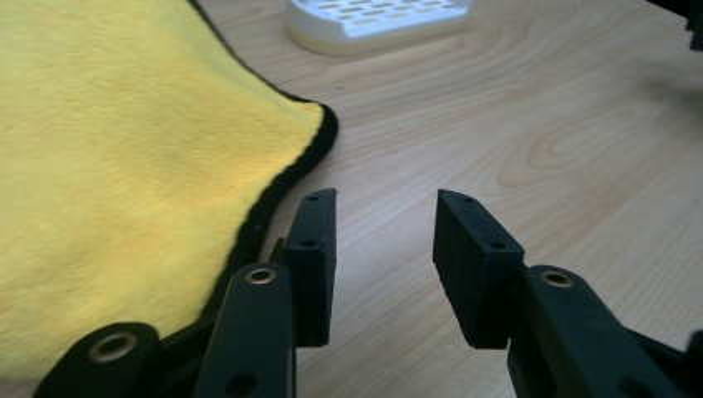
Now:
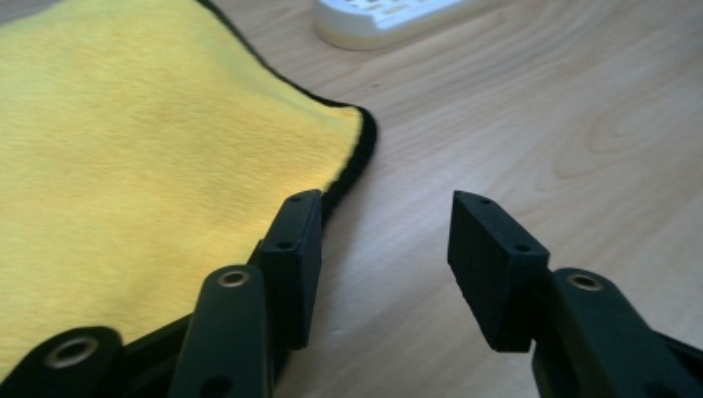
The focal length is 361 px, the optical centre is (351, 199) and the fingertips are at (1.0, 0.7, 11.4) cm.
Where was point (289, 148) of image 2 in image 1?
[249, 130]
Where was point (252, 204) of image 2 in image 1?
[207, 181]
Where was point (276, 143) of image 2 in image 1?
[236, 124]
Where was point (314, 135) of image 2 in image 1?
[275, 121]
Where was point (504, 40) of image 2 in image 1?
[463, 62]
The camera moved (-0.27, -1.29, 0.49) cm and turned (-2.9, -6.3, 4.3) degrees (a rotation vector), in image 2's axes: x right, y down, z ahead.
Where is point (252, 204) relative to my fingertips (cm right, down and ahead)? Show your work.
Match in image 1: (207, 181)
Lens distortion: small
With the camera's turn undone = (207, 181) rotated by (2.9, 6.3, -4.3) degrees = (249, 173)
Disparity in y = 173 − 204 = -31 px
Pixels from centre = 173 − 199 = -26 px
Depth = (focal length × move down − pixels from centre × move ahead) / disparity = (361 × (-1.29) − (-26) × 0.49) / (-31) = (-465.69 − (-12.74)) / (-31) = -452.95 / (-31) = 14.6 cm
Right of the camera = (x − centre x) × depth / focal length = (252 − 351) × 14.6 / 361 = -4.0 cm
Down from the camera = (y − centre y) × depth / focal length = (204 − 199) × 14.6 / 361 = 0.2 cm
From the fingertips = (right, down, depth) − fingertips = (-4.0, 0.2, 14.6) − (1.0, 0.7, 11.4) = (-5.0, -0.5, 3.2) cm
Between the fingers? no
